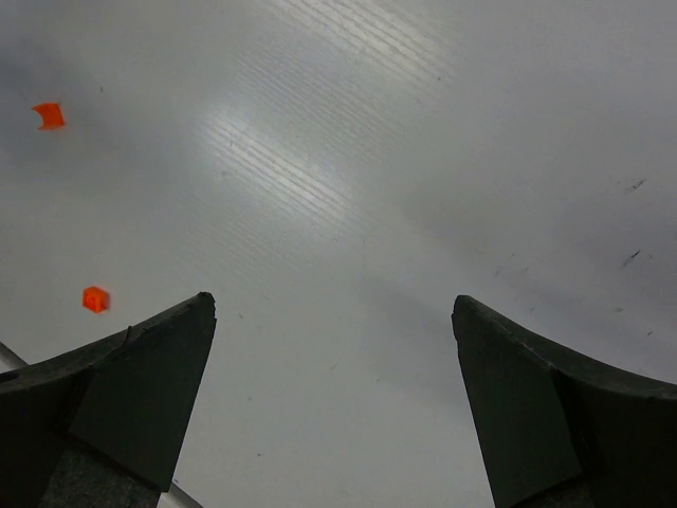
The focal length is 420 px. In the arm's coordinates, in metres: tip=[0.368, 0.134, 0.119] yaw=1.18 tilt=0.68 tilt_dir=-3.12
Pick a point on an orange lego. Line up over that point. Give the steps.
Orange lego: at (95, 298)
Spot straight below the gripper: (395, 239)
Offset right in the picture ≈ -0.241 m
Offset up in the picture ≈ -0.066 m
Picture right, in the arm's axes = (cos(yaw), sin(yaw)) = (cos(1.18), sin(1.18)) = (0.381, 0.925)
Picture up, in the arm's axes = (-sin(yaw), cos(yaw)) = (-0.925, 0.381)
Move = offset right * picture right + offset up * picture up = -0.241 * (0.381, 0.925) + (-0.066) * (-0.925, 0.381) = (-0.031, -0.248) m
New position = tip + move = (0.368, 0.134) + (-0.031, -0.248) = (0.337, -0.114) m
Distance to move = sqrt((-0.031)^2 + (-0.248)^2) = 0.250 m
Lined up before moving (within 0.02 m)? 0.250 >= 0.02, so no
